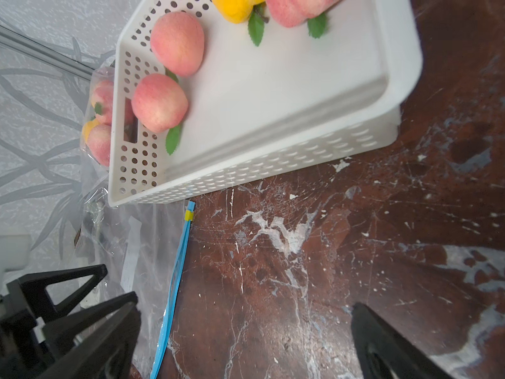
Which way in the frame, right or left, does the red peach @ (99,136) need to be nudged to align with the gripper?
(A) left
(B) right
(B) right

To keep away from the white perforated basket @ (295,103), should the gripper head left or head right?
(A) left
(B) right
(A) left

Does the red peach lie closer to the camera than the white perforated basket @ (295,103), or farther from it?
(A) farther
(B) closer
(A) farther

